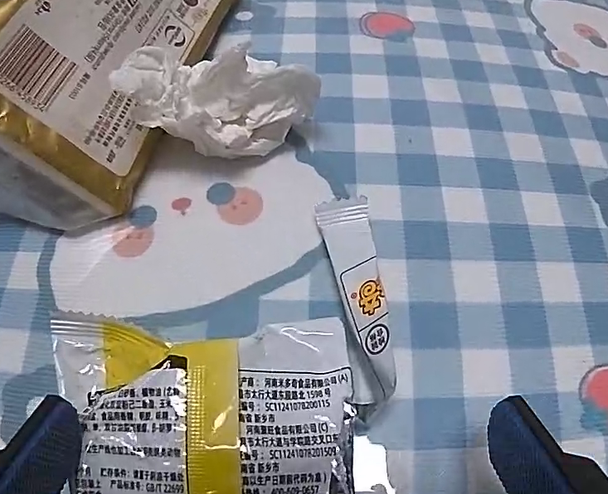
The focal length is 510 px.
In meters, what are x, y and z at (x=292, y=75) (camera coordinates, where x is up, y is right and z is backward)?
(0.056, -0.004, -0.160)

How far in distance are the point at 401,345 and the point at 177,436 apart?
0.225 ft

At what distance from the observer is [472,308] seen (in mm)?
149

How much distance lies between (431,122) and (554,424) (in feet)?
0.39

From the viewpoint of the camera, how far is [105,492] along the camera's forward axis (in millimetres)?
105

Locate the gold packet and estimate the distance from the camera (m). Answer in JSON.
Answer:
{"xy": [78, 55], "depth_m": 0.151}

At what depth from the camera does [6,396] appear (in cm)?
13.5

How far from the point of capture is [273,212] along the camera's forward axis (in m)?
0.17

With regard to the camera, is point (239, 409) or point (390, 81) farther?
point (390, 81)

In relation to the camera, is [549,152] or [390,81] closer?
[549,152]

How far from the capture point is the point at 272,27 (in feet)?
0.74

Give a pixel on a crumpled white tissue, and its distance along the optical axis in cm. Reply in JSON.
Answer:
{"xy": [227, 100], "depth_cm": 16.2}

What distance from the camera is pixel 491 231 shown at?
16.4cm

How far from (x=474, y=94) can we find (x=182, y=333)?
0.15 metres

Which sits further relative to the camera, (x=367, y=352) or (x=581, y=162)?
(x=581, y=162)

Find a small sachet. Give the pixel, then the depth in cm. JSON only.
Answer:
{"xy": [364, 303], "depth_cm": 13.8}

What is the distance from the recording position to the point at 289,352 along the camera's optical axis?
0.418 feet

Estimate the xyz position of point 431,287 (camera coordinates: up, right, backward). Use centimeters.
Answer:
(-1.2, 3.9, -15.4)

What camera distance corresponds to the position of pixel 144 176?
17.8 cm

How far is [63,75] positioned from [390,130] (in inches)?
4.66
